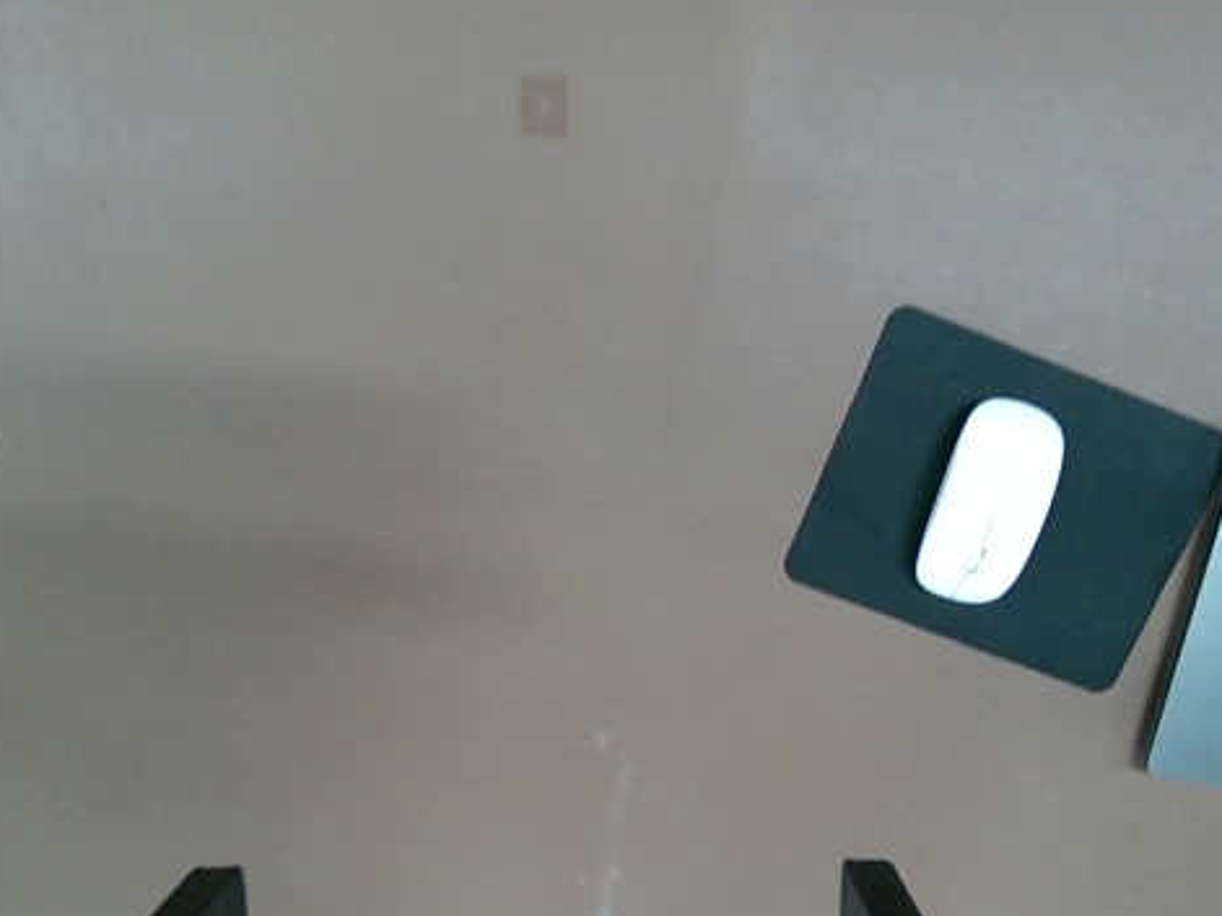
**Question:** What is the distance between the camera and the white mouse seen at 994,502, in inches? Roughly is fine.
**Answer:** about 21 in

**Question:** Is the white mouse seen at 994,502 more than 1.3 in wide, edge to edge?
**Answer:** yes

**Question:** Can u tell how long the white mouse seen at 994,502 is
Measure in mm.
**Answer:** about 113 mm

